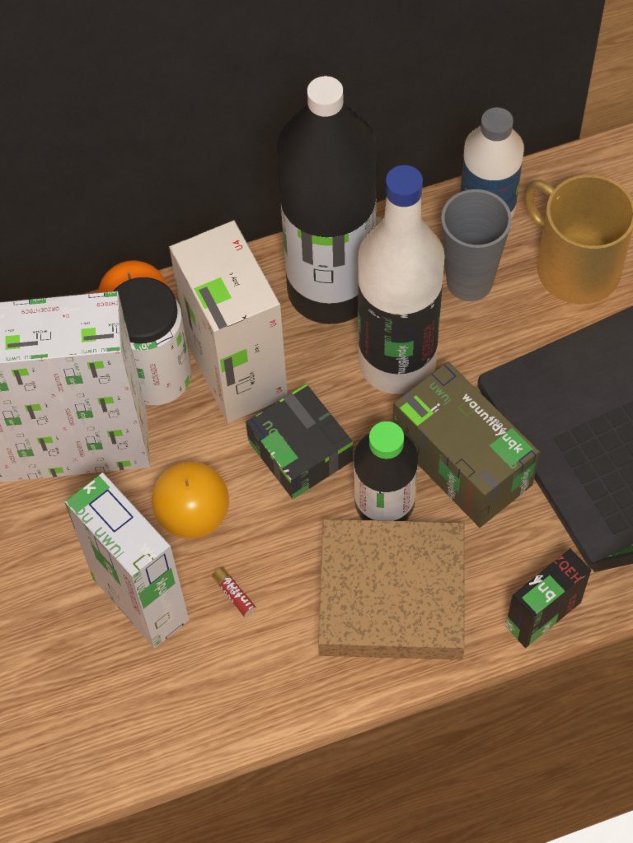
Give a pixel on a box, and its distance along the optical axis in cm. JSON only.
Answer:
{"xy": [128, 559], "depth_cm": 139.2}

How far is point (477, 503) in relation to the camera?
1.548m

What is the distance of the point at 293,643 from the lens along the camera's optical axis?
1.538m

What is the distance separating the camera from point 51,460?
1588 mm

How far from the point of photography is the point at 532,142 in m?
2.285

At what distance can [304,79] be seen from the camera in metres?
2.000

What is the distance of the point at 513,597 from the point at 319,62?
0.783m

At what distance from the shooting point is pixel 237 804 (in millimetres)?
2337

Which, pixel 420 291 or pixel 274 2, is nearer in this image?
pixel 420 291

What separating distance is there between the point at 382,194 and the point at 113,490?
95.5cm

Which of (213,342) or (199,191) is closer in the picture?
(213,342)

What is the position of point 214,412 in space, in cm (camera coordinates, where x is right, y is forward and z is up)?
(-9.8, 164.7, 0.8)

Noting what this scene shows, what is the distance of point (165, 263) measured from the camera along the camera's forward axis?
2228 millimetres

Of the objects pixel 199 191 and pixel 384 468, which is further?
pixel 199 191

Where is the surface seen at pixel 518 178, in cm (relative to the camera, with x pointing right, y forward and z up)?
(19.9, 168.6, 24.0)

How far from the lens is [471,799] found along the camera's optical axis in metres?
2.333

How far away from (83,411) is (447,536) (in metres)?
0.345

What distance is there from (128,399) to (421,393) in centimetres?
27.1
